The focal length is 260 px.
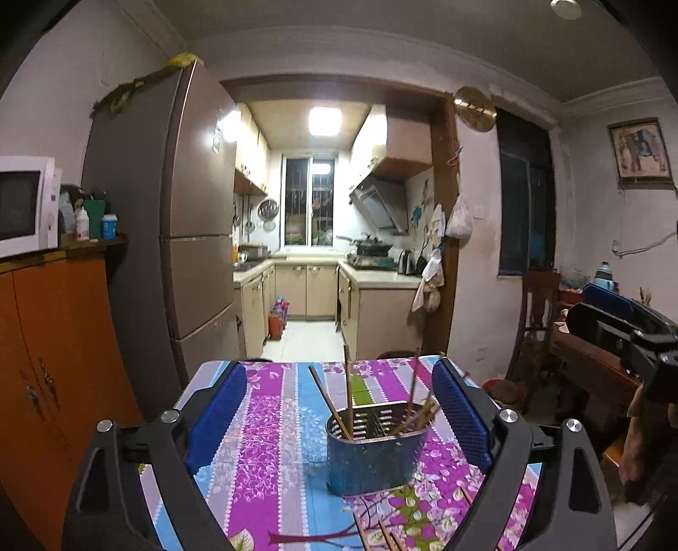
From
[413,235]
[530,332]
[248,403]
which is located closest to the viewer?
[248,403]

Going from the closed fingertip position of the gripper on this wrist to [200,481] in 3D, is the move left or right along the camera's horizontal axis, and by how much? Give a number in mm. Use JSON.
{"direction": "left", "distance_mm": 228}

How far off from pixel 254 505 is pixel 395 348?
173.0 cm

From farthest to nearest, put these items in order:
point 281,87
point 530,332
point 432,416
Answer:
point 530,332
point 281,87
point 432,416

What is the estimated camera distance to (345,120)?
2.314 metres

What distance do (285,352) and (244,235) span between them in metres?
1.786

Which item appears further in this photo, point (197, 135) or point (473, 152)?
point (473, 152)

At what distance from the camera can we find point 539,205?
161.3 cm

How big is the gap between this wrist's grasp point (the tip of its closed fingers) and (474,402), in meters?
0.072

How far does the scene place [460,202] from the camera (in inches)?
55.11

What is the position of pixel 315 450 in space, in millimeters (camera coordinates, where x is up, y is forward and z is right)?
(-299, 416, -41)

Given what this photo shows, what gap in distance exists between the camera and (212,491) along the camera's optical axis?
0.288 m

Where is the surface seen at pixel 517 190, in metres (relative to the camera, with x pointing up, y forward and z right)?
(0.745, 1.539, 1.366)

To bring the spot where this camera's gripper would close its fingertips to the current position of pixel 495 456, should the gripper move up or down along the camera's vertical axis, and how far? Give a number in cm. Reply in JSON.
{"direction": "down", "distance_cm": 1.6}

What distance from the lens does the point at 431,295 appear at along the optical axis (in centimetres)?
160.2

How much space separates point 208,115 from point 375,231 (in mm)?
2732

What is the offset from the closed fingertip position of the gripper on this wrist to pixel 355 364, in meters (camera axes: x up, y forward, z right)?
(-0.190, 0.629, 0.054)

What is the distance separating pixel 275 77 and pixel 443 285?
1.707 meters

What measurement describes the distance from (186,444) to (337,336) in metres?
2.871

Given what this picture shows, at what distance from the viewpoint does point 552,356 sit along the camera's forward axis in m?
1.260

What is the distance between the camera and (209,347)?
995mm

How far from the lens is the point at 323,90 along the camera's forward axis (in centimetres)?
132.6

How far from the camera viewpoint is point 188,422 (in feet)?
0.234

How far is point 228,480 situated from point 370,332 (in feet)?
5.209

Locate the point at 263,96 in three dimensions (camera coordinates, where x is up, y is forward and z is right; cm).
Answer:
(128.5, 134.1, -49.4)

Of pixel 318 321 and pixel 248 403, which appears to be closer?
pixel 248 403

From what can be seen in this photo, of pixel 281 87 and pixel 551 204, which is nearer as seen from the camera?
pixel 281 87
